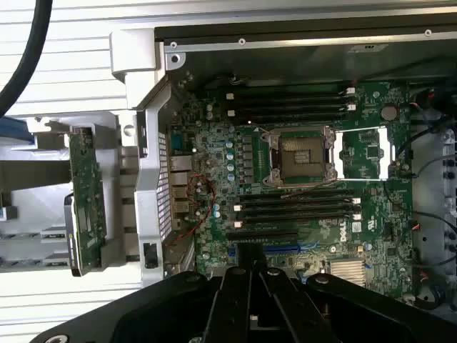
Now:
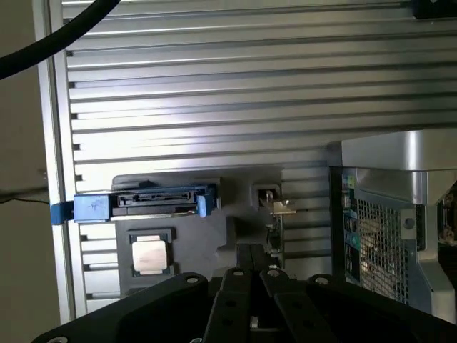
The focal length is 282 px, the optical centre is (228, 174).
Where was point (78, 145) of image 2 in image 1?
out of view
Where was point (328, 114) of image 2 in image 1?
hidden
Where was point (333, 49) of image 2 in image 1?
out of view
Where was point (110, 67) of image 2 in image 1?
out of view
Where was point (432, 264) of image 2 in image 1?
[152, 171]
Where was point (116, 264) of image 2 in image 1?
out of view
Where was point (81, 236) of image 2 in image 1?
out of view
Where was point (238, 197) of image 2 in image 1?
hidden
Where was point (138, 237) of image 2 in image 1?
out of view
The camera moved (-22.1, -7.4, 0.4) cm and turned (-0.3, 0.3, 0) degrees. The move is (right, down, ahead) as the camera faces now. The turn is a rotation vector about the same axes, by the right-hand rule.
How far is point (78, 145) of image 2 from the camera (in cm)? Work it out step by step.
In image 1: out of view, so can't triangulate
Estimated depth ≈ 36.9 cm
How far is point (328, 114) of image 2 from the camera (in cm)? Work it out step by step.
In image 1: hidden, so can't triangulate
Estimated depth ≈ 36.7 cm
